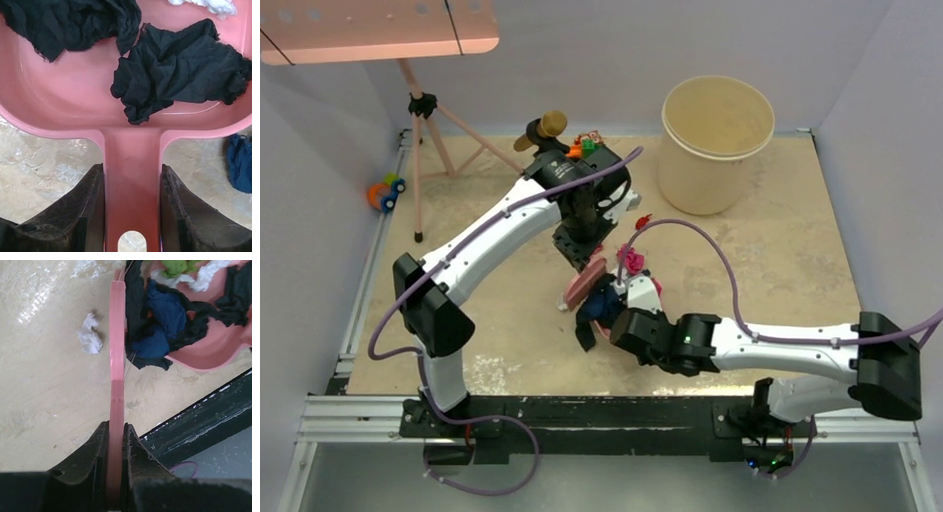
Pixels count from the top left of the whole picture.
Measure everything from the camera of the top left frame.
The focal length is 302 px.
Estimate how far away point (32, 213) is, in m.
0.218
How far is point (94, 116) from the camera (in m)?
0.154
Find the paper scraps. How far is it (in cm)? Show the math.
Location: (179, 79)
Opposite edges: (113, 80), (240, 53)
Size in the image = √((240 - 113)² + (80 - 53)²) = 130 px
Physical size ≈ 6.4 cm
Distance = focal length · physical size / size in the image = 302 · 6.4 / 130 = 14.9 cm
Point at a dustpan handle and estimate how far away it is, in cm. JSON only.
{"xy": [132, 145], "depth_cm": 13.0}
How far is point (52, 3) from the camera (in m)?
0.143
